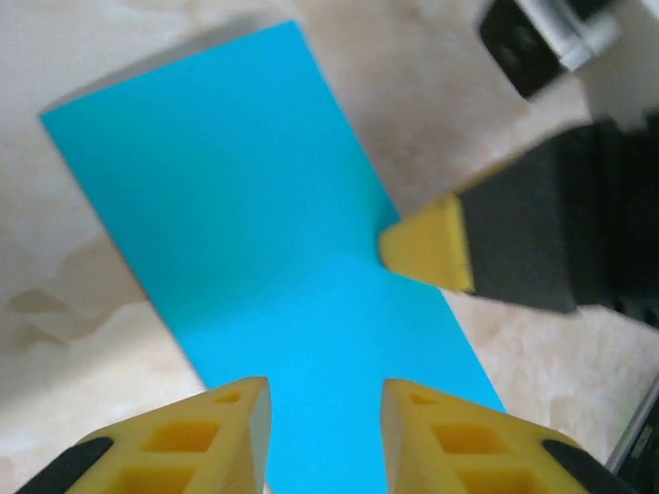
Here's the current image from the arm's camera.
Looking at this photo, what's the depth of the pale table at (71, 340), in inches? 5.0 inches.
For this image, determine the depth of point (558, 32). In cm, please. 14.0 centimetres.
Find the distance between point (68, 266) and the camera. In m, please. 0.128 metres.
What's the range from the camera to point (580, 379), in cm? 30.9 centimetres.
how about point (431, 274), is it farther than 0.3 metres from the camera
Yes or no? No.
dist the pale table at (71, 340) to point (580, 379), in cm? 34.0 centimetres.
